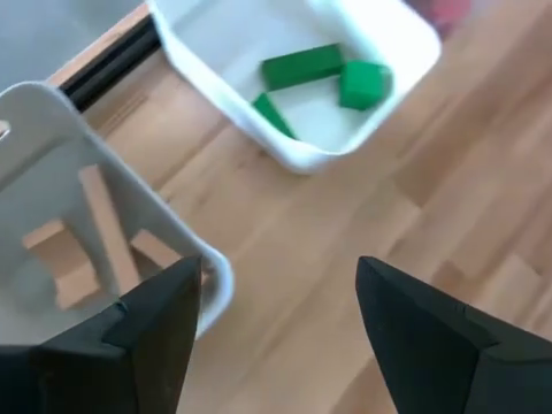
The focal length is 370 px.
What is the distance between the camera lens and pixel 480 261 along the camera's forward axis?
13.51 inches

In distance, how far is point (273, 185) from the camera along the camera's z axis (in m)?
0.325

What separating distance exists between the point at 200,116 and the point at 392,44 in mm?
172

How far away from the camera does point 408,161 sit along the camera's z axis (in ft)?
1.154

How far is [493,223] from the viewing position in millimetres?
353

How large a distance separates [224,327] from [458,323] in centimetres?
24.9

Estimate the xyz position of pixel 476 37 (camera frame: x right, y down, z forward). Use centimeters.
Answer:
(20.5, -17.4, 39.5)

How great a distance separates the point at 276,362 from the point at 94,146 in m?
0.226

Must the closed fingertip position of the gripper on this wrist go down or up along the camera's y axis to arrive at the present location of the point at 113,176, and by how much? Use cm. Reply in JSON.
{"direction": "up", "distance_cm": 4.5}

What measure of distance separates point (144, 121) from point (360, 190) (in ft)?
0.655

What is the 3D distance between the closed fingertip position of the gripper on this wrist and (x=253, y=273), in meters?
0.202

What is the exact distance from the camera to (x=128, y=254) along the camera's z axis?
261 millimetres

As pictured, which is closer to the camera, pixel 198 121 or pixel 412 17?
pixel 412 17

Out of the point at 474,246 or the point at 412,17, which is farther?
the point at 474,246

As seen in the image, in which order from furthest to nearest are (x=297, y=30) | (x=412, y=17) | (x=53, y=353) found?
(x=297, y=30) → (x=412, y=17) → (x=53, y=353)

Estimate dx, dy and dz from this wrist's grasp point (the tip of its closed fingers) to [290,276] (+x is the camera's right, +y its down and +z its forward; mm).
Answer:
(9, 38, 202)

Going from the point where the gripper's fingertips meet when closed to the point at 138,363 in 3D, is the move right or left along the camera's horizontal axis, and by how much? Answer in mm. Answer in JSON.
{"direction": "left", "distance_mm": 25}

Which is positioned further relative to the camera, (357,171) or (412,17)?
(357,171)

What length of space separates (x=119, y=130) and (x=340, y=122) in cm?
19.7

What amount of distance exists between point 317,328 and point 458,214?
166 millimetres

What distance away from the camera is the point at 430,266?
1.098ft

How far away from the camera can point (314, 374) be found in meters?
0.300

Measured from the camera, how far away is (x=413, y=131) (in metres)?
0.359

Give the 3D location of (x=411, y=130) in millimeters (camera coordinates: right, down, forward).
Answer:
(126, -72, 359)

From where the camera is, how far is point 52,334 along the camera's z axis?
26.8cm

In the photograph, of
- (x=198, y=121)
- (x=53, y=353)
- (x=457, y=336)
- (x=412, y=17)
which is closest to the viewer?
(x=53, y=353)

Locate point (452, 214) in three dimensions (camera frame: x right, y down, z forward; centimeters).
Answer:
(16.0, 0.7, 34.8)
